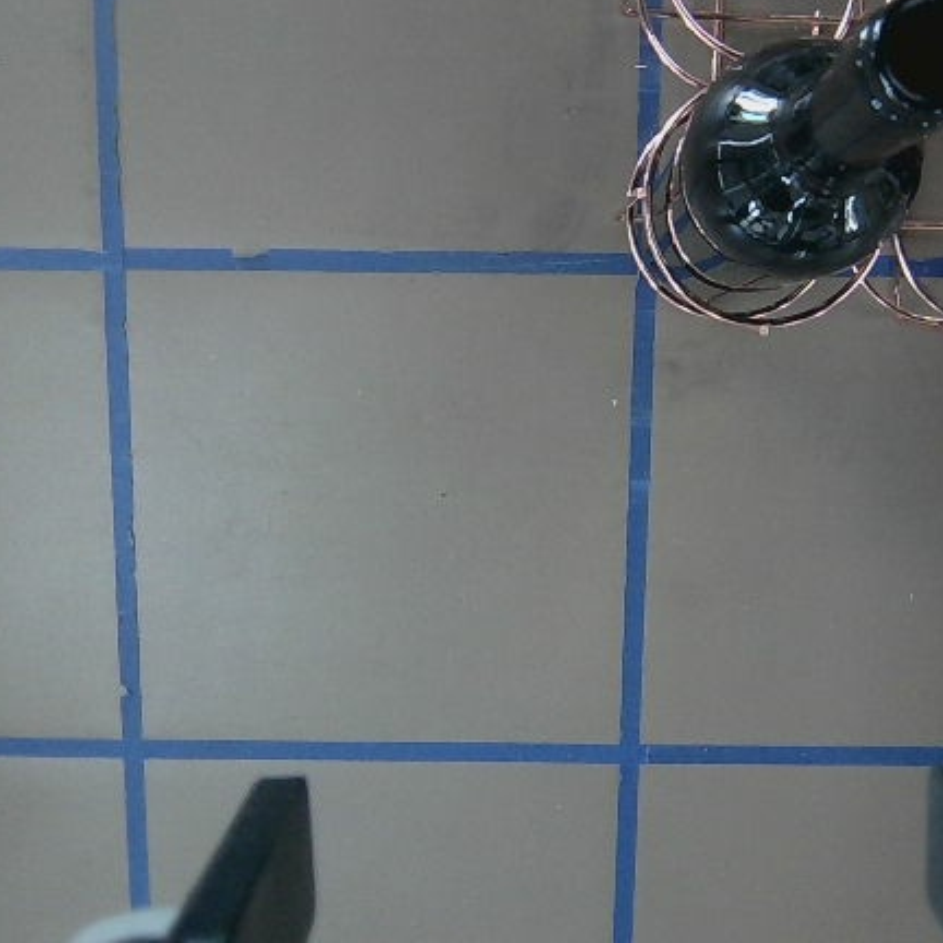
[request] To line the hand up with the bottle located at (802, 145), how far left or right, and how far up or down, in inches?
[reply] 2.3 inches right / 4.8 inches up.
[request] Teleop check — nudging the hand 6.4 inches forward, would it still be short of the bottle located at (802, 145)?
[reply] No.
